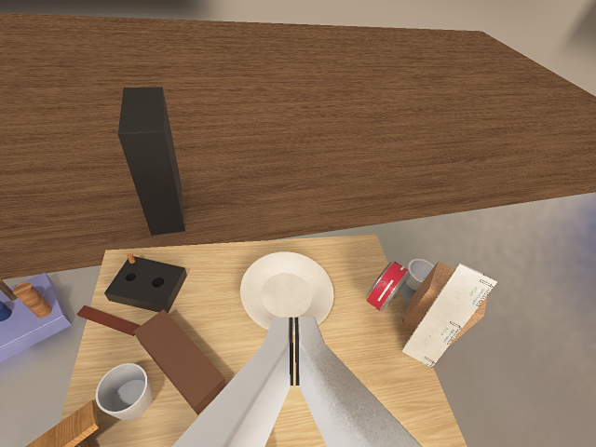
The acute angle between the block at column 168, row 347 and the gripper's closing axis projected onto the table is 43 deg.
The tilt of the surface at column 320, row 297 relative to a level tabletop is 29 deg.
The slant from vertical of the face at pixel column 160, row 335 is 90 deg.
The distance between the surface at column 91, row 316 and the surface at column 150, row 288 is 4 inches.
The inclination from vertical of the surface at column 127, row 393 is 90 deg.
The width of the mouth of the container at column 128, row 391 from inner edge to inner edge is 2 inches.
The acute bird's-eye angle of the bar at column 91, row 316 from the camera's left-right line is 17 deg.
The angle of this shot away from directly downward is 43 deg.
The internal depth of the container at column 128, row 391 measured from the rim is 2 inches.
